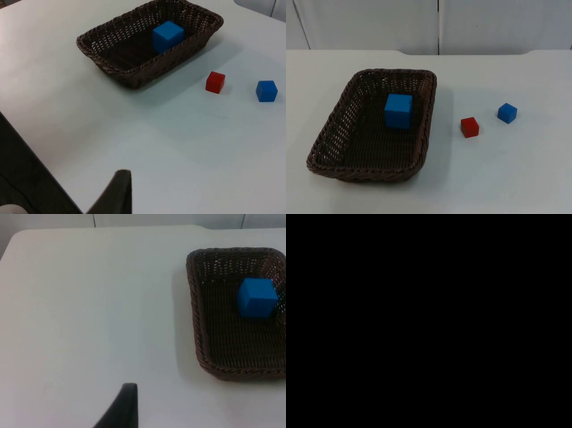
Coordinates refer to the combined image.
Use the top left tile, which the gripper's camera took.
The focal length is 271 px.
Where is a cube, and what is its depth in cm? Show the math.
Position in the image: (168, 35)
Edge pixels: (153, 44), (181, 27)
Size in the image = sqrt((181 - 153)^2 + (44 - 27)^2) = 33 px
Physical size: about 7.1 cm
Depth = focal length * physical size / size in the image = 271 * 7.1 / 33 = 58.3 cm
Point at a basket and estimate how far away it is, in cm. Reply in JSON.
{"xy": [105, 64], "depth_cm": 52.1}
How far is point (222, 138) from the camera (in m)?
0.475
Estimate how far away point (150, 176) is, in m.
0.433
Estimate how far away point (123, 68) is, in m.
0.606
